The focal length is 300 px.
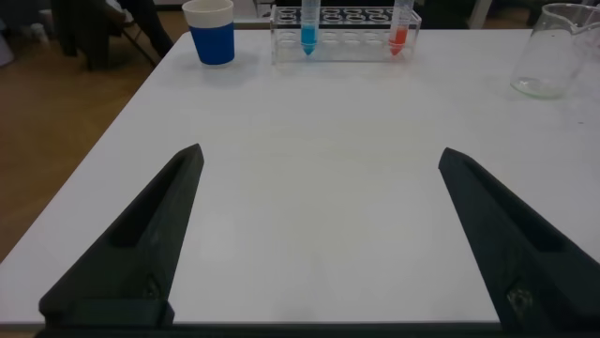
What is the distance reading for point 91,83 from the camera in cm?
196.3

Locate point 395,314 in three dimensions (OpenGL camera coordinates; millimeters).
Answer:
(74, -107, -221)

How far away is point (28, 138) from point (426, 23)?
6.337 ft

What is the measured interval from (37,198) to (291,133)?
1.388 m

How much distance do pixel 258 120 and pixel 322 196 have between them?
0.150 meters

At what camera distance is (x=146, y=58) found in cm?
222.3

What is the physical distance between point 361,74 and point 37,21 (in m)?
3.126

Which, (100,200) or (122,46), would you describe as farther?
(122,46)

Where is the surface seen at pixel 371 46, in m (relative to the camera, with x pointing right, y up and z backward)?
(0.130, 0.204, -0.509)

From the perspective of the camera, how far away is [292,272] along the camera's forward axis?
0.245m

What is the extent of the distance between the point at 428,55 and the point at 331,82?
21.0 cm

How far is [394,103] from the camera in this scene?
0.426 metres

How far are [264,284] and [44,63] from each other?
276.8 centimetres

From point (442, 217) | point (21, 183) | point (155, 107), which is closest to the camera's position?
point (442, 217)

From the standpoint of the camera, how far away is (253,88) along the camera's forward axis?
454mm

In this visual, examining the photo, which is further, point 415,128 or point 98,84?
point 98,84

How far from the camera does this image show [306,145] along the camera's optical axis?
14.16 inches

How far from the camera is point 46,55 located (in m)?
2.265

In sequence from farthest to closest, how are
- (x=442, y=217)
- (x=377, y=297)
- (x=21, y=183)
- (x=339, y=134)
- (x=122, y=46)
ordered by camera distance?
(x=122, y=46), (x=21, y=183), (x=339, y=134), (x=442, y=217), (x=377, y=297)

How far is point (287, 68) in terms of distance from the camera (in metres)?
0.503

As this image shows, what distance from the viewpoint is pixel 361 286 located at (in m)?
0.236

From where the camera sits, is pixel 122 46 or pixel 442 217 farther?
pixel 122 46

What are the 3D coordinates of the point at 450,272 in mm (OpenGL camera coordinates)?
(127, -85, -244)
